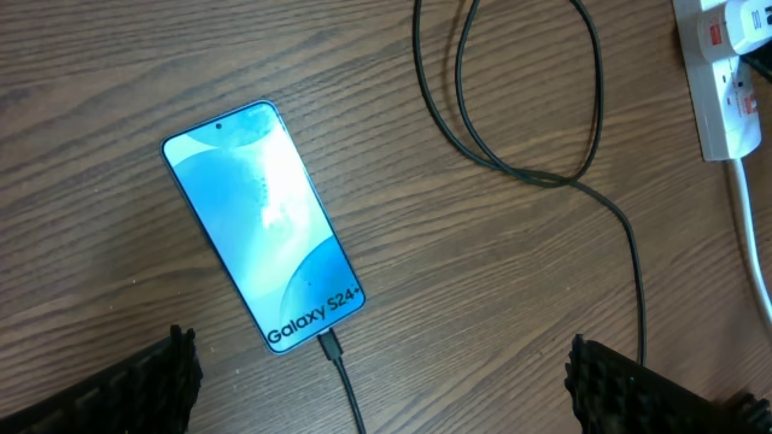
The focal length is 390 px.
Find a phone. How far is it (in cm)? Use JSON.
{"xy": [232, 157], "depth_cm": 24.8}
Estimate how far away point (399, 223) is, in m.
0.30
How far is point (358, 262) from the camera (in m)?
0.29
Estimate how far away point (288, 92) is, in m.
0.27
